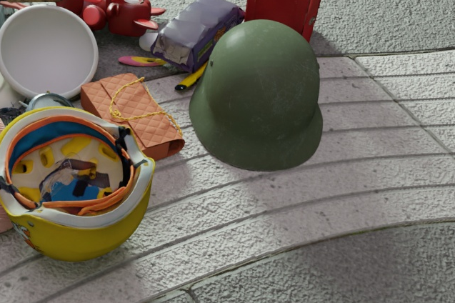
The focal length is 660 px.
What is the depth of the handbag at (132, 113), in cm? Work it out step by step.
Edge pixels: (86, 83), (178, 152)
Actual span ≈ 18.9 cm
Apparent span = √((178 − 86)² + (152 − 83)²) = 115 px
Distance = focal length × actual span / apparent span = 660 × 18.9 / 115 = 108.5 cm
